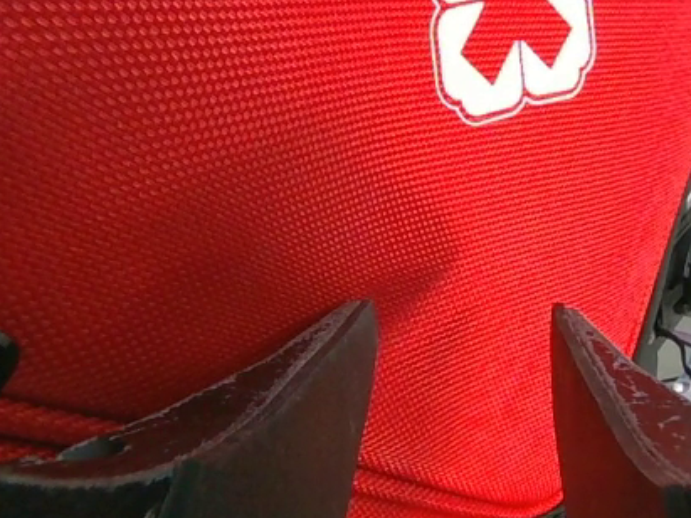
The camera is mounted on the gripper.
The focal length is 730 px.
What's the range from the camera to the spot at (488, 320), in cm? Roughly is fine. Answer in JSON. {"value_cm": 18}
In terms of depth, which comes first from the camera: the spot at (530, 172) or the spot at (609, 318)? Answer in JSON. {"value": "spot at (530, 172)"}
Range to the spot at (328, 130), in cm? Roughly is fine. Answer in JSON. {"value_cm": 13}
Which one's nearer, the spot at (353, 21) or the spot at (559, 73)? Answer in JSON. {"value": "spot at (353, 21)"}
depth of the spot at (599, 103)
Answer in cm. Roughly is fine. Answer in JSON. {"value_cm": 19}
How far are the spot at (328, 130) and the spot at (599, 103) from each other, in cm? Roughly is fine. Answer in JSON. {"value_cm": 9}
